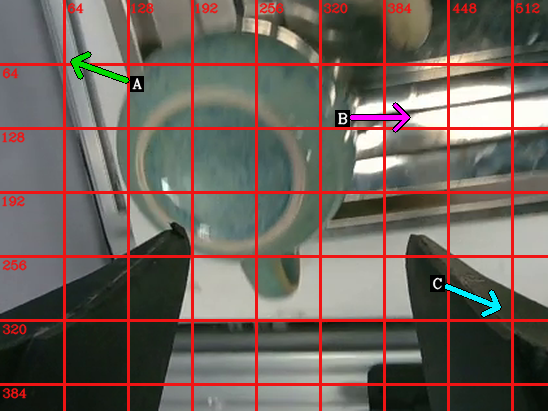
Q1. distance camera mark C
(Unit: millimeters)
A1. 87 millimeters

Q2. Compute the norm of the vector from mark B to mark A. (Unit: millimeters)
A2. 193 millimeters

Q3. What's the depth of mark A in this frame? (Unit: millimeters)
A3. 299 millimeters

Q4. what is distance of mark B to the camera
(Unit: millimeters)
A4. 270 millimeters

